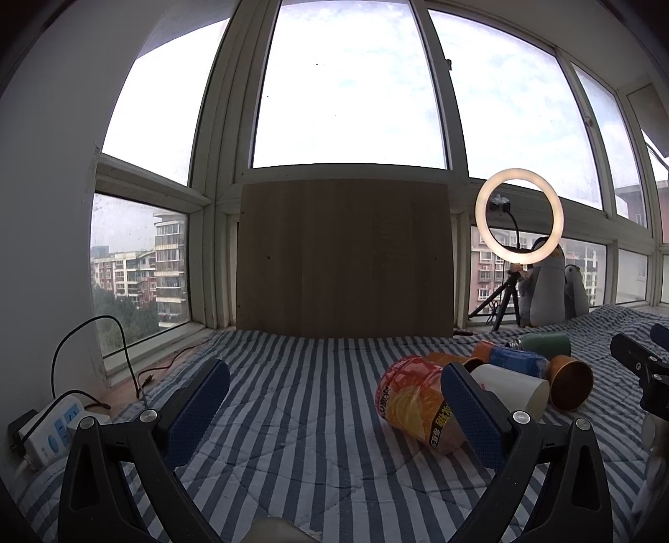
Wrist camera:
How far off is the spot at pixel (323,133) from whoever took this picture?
670 mm

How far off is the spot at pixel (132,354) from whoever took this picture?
388 mm

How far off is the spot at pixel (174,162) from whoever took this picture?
531 mm

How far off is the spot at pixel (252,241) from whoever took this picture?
633 mm

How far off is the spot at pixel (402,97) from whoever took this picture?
645 mm

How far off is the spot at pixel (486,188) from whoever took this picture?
564 mm

